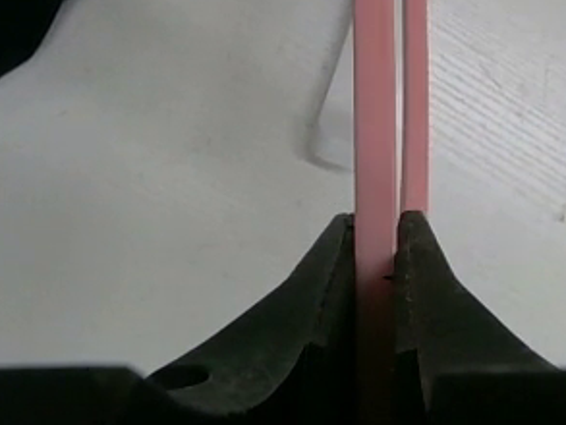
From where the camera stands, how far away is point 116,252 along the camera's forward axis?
0.366 meters

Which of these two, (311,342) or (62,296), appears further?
(62,296)

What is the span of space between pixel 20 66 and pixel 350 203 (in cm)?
16.1

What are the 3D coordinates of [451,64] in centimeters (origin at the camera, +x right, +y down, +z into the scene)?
(8.0, -7.0, 35.4)

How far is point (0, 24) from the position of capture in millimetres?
341

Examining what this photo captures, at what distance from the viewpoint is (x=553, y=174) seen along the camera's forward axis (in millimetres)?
358

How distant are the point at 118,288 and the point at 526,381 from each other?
13.63 inches

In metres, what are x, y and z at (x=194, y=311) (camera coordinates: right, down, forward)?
(-0.039, 0.045, 0.368)

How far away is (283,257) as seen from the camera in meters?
0.365

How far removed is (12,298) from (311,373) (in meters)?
0.316

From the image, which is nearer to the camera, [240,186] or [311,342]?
[311,342]

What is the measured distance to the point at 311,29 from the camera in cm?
35.4

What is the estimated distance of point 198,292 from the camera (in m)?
0.367

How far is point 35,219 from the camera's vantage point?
0.366m

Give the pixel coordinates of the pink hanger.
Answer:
(381, 47)

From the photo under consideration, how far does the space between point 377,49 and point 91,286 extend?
258 millimetres

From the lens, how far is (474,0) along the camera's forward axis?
0.351 metres
